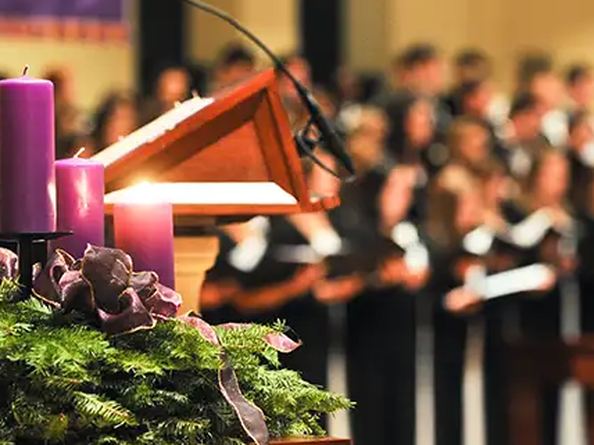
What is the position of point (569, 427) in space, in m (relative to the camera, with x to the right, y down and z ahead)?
(1.20, 0.90, 16.51)

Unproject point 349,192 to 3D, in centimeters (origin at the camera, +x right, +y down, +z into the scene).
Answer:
(22, -13, 1572)

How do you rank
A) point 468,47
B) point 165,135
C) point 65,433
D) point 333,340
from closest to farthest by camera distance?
point 65,433
point 165,135
point 333,340
point 468,47

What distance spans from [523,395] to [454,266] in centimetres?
155

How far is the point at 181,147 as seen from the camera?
19.0 ft

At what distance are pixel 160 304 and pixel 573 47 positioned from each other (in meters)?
26.9

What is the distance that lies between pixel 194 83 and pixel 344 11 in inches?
363

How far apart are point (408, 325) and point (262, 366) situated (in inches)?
404

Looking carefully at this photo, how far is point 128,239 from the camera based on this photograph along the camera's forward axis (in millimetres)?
4521

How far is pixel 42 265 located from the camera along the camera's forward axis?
4356 millimetres

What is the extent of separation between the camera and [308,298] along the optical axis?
1421cm

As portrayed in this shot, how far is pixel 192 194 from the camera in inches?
228

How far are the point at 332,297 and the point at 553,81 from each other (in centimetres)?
749

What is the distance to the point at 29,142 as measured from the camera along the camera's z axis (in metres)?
4.15

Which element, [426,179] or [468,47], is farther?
[468,47]

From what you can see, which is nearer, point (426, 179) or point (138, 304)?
point (138, 304)

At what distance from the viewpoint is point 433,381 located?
15.0 m

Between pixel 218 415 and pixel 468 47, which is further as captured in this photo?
pixel 468 47

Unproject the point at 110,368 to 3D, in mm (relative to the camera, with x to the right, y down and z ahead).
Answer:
(-200, 156, 4039)

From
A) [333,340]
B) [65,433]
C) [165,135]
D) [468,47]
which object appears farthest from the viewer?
[468,47]

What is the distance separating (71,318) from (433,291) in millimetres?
10598

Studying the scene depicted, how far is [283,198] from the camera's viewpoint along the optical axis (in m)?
5.89

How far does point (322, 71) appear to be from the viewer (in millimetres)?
29744
